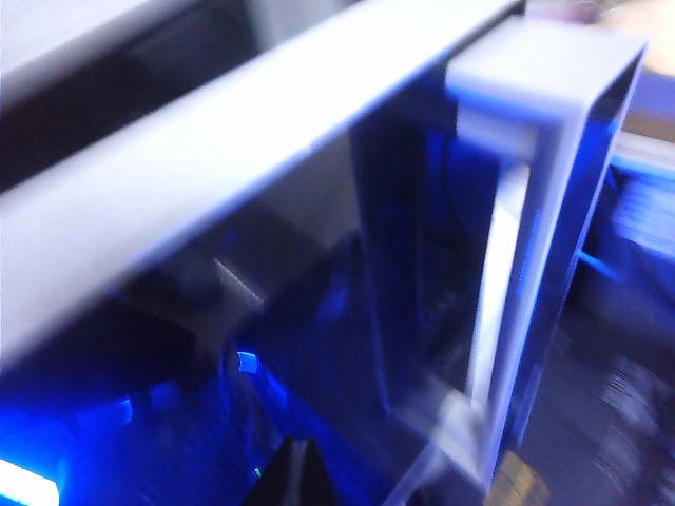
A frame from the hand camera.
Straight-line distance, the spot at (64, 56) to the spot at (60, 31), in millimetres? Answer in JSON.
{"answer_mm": 16}

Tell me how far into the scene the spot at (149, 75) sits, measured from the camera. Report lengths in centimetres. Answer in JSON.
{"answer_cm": 15.1}

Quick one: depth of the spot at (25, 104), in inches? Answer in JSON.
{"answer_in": 4.8}

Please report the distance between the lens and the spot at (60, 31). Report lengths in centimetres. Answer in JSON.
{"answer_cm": 13.5}

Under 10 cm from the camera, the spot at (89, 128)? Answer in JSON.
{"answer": false}

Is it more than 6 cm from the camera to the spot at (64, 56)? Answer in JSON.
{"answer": true}

